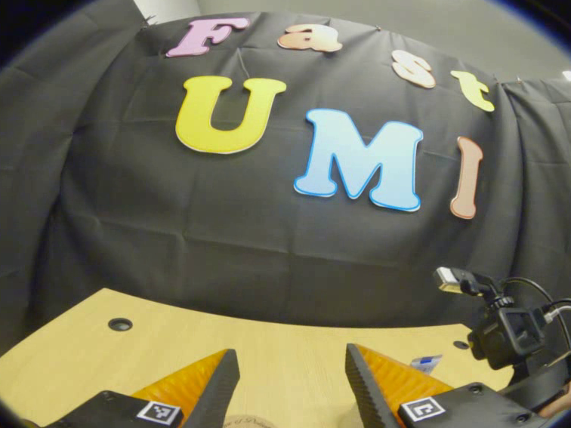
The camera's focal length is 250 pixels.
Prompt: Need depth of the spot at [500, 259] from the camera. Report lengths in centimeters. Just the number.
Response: 73

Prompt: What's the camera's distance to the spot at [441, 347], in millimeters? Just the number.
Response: 490

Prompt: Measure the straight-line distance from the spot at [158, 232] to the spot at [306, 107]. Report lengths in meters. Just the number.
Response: 0.68

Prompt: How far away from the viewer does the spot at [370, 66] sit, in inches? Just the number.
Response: 32

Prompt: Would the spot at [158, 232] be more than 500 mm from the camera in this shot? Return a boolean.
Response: true

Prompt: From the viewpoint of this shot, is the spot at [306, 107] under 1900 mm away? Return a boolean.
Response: true

